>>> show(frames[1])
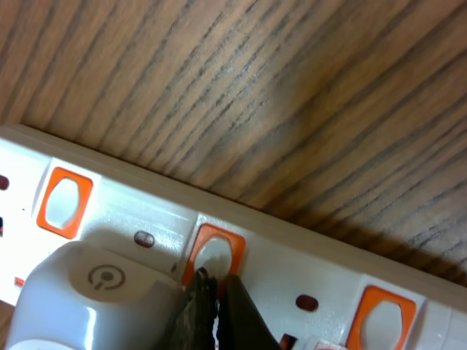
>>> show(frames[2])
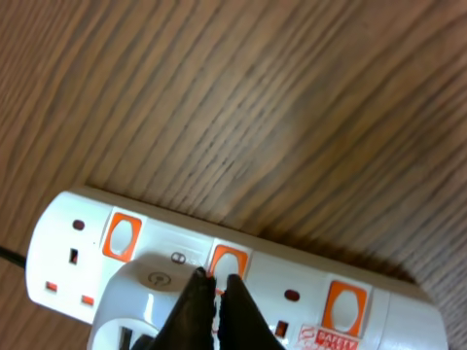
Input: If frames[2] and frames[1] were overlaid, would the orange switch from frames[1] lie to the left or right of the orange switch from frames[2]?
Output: left
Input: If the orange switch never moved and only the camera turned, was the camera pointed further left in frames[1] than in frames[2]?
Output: no
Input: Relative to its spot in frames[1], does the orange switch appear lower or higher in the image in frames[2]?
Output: lower
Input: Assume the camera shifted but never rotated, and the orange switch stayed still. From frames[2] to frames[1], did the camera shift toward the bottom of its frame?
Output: yes
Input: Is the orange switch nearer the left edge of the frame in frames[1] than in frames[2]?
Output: yes
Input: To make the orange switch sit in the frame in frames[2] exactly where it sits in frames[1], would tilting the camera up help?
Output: no
